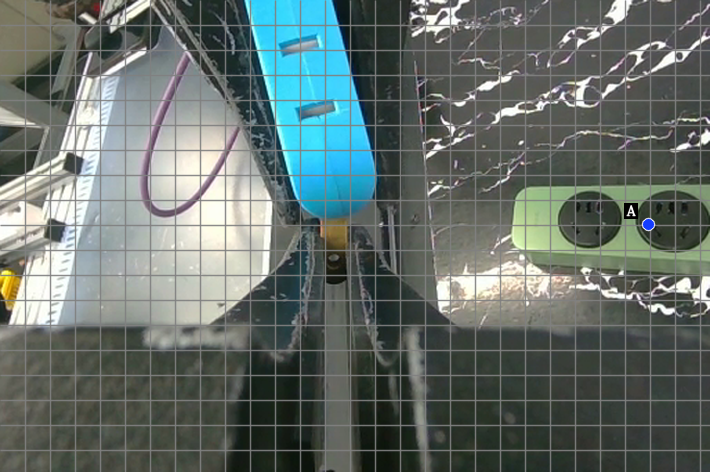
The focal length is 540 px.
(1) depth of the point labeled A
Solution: 12.3 inches
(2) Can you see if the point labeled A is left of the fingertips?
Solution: nope
